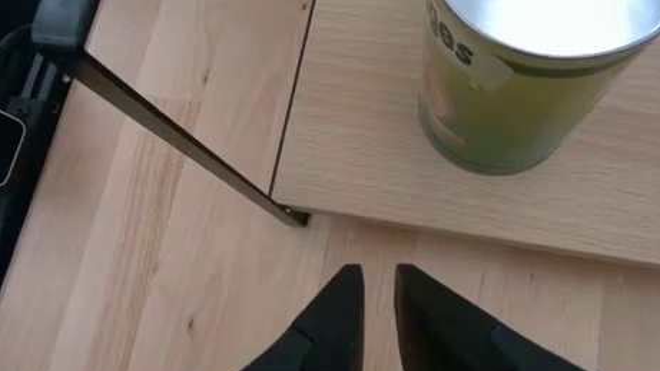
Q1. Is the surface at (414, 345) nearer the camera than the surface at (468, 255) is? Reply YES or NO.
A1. YES.

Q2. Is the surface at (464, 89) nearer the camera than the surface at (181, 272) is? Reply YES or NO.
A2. YES.

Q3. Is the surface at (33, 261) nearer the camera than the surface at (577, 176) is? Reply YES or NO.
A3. NO.

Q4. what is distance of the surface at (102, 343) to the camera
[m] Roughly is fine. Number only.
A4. 0.26

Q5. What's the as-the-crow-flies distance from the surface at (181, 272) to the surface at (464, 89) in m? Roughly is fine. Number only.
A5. 0.19

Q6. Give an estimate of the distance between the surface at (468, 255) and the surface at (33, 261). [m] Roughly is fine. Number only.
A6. 0.26

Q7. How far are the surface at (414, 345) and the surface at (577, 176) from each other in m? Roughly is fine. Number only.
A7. 0.15

